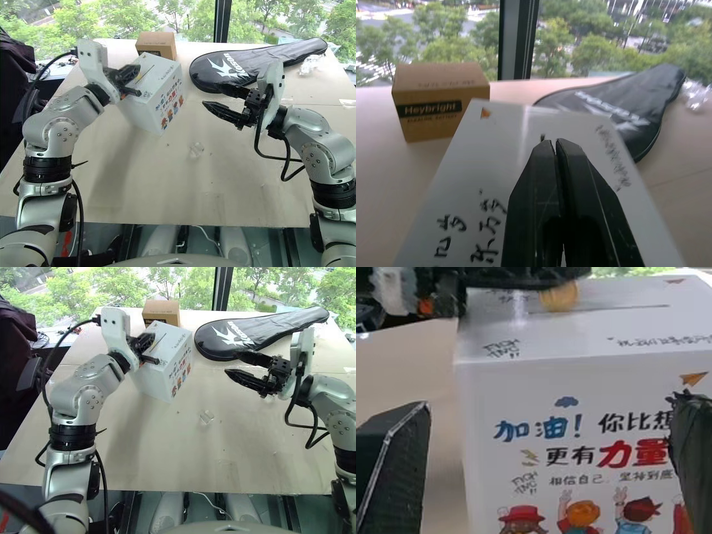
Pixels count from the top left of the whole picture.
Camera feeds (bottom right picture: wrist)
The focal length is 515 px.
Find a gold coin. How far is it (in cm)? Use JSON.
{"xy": [557, 294], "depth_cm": 29.7}
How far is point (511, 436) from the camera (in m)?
0.277
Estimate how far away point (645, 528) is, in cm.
31.8
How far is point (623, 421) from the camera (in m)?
0.274
